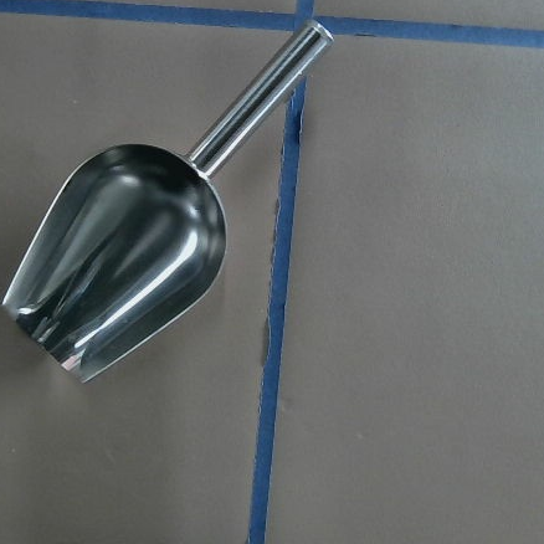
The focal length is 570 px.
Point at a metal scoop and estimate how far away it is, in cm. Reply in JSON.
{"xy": [124, 252], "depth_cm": 33.2}
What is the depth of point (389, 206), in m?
0.354
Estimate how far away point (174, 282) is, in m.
0.332
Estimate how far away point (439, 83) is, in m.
0.351
